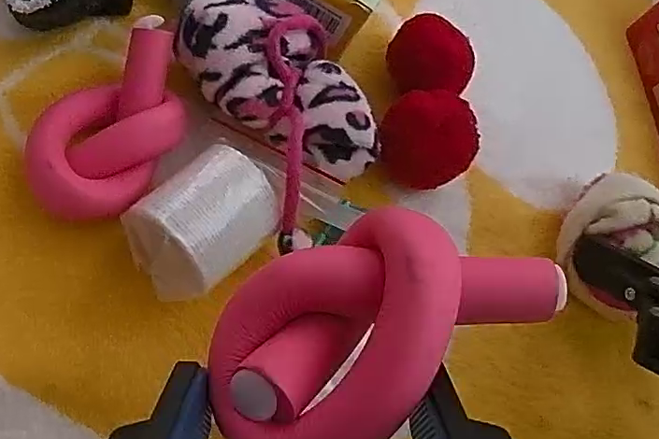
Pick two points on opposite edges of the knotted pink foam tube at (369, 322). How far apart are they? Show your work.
True size: about 3.5 cm
Edges: (313, 248), (424, 395)
Size in the image = sqrt((424 - 313)^2 + (395 - 248)^2) = 184 px
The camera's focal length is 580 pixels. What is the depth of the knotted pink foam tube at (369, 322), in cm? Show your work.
Distance from the camera = focal length * true size / size in the image = 580 * 3.5 / 184 = 11.0 cm
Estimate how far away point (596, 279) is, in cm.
21.7
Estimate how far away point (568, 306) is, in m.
0.247
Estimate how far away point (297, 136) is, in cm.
18.4
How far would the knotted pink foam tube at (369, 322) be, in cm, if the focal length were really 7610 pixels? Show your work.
Distance from the camera = focal length * true size / size in the image = 7610 * 3.5 / 184 = 144.8 cm
